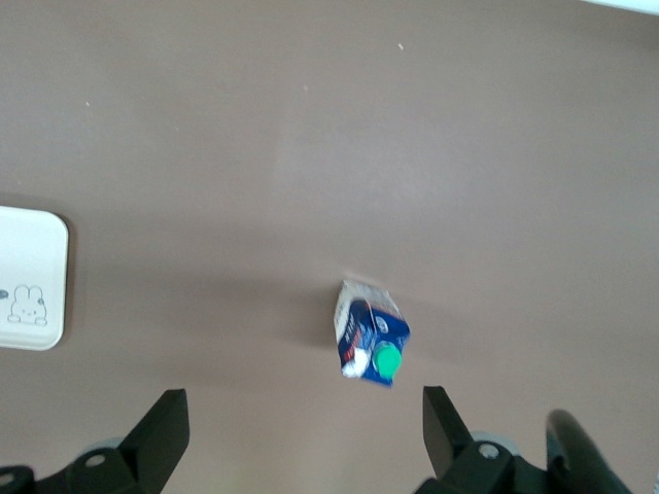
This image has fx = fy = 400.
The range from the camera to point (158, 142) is 600 mm.
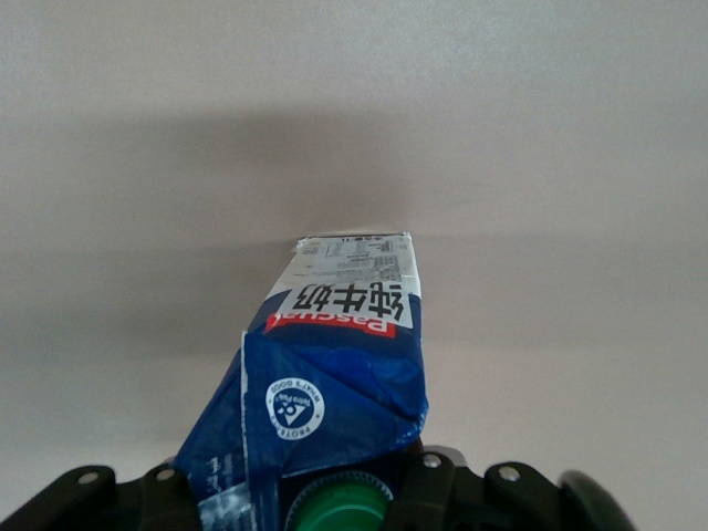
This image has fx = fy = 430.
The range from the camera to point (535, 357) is 320 mm.
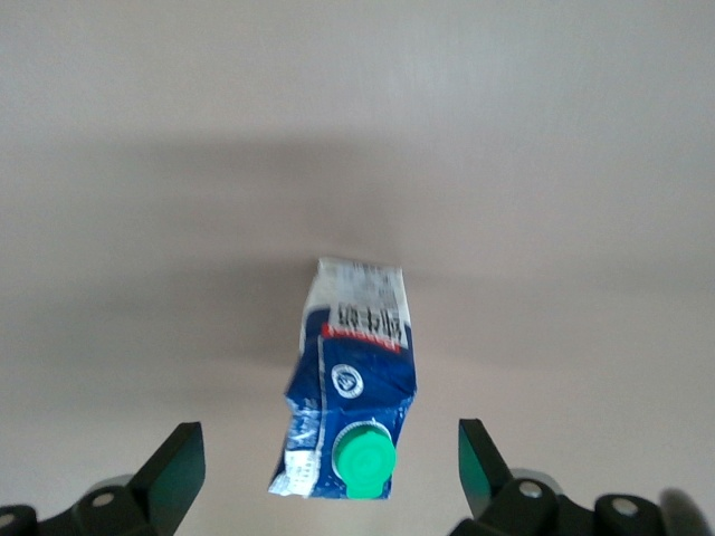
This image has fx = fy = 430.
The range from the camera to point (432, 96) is 342 mm.
